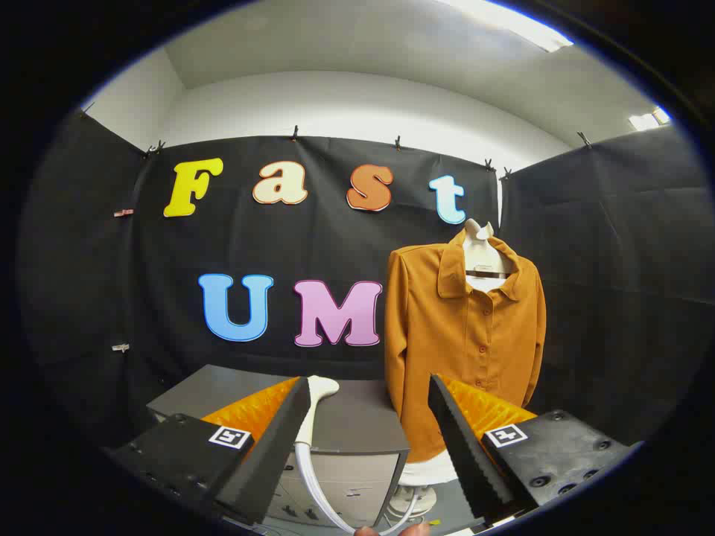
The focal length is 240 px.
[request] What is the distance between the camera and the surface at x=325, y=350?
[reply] 958 mm
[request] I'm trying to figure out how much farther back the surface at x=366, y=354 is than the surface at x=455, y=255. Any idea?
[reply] 506 mm
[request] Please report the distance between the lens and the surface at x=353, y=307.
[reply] 994 mm
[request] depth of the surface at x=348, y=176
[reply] 1030 mm
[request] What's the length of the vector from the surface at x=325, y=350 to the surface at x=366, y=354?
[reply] 179 mm
